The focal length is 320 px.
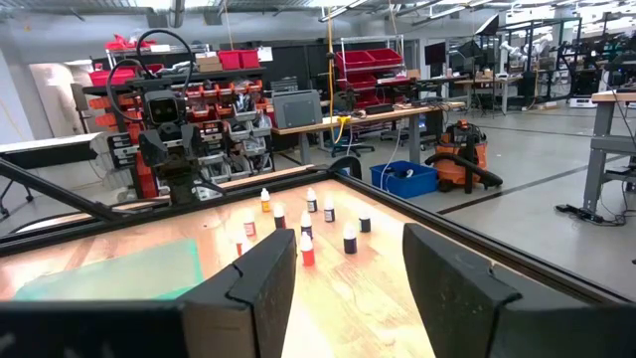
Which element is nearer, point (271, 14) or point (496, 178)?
point (496, 178)

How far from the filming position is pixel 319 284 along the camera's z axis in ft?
1.352

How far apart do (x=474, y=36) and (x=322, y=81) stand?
262.1cm

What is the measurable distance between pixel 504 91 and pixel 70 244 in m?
6.054

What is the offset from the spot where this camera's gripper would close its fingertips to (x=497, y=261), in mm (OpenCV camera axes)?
(218, 84, 300)

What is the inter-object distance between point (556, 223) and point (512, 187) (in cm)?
73.1

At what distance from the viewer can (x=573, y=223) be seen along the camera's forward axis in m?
2.108

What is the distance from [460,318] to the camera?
0.071 metres

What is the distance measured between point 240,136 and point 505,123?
15.469 feet

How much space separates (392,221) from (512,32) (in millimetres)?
5827

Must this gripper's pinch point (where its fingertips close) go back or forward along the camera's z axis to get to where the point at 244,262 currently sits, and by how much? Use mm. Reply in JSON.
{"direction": "back", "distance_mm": 35}

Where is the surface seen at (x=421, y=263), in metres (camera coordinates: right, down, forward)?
(0.029, 0.023, 0.090)

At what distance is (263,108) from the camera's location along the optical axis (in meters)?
2.456

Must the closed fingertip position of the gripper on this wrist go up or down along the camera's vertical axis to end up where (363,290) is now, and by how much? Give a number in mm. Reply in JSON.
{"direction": "down", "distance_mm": 116}

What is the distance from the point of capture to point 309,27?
5.051m

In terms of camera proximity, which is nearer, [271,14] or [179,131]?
[179,131]

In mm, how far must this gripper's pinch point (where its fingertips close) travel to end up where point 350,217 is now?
495

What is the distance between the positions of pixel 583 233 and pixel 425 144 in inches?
74.55

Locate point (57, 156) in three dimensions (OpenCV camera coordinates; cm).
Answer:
(-306.6, -28.2, 369.8)

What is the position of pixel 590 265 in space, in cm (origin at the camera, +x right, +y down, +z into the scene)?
(143.4, 44.5, 167.8)

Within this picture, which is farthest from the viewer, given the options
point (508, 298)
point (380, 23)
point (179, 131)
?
point (380, 23)

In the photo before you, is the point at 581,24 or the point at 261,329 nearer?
the point at 261,329

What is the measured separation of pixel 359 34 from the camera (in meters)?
5.176

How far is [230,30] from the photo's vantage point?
15.641ft

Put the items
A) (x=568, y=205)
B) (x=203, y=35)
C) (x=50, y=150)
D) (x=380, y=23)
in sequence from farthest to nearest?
(x=380, y=23), (x=203, y=35), (x=50, y=150), (x=568, y=205)

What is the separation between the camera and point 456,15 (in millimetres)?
5246

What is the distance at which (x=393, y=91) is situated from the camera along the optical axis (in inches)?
166.90
